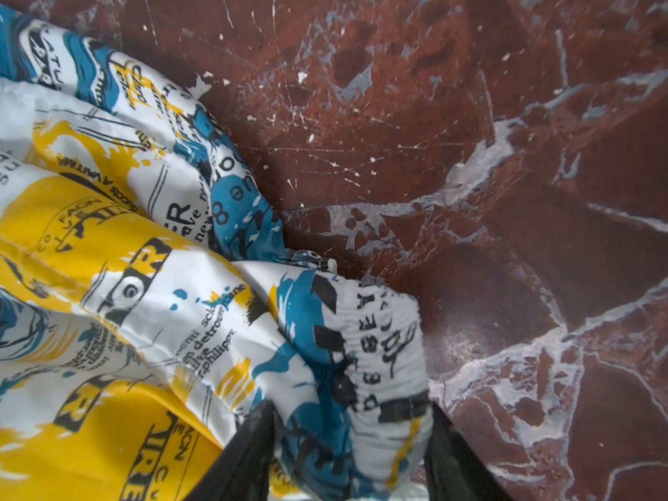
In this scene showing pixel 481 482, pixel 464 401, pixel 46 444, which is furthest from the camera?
pixel 464 401

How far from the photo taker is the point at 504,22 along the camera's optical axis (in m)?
0.107

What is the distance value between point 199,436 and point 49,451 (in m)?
0.050

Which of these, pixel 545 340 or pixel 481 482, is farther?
pixel 545 340

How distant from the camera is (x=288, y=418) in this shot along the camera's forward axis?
0.271 ft

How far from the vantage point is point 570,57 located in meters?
0.104

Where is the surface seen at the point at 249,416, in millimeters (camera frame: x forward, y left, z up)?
(86, 25, -47)

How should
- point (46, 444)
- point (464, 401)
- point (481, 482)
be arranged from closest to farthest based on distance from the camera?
point (481, 482) < point (46, 444) < point (464, 401)

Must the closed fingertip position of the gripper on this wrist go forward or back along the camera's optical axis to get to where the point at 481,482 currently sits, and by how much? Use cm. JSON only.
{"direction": "back", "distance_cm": 3.4}

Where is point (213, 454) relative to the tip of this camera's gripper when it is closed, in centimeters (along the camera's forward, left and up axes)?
(1.0, 4.6, -1.9)

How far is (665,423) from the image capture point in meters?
0.117

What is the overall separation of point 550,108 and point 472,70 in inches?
1.32

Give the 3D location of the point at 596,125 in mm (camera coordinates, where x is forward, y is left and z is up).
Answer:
(105, -102, 45)

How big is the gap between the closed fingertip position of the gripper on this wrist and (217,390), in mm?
42

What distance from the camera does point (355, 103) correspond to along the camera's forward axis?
12.3 cm

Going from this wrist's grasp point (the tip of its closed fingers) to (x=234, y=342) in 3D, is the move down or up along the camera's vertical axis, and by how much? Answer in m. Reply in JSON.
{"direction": "up", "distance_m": 0.021}

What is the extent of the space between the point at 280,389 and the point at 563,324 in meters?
0.121

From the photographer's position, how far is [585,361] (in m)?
0.120

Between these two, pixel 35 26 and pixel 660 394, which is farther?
pixel 35 26

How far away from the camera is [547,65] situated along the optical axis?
0.106m

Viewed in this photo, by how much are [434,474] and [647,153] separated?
133 mm

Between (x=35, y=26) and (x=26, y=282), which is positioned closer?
(x=26, y=282)

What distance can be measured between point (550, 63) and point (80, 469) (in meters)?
0.220

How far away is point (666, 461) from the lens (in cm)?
11.9

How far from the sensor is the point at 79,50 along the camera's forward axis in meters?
0.133

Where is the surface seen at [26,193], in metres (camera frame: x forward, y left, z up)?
(0.119, 0.125, 0.022)

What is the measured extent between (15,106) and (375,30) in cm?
17.5
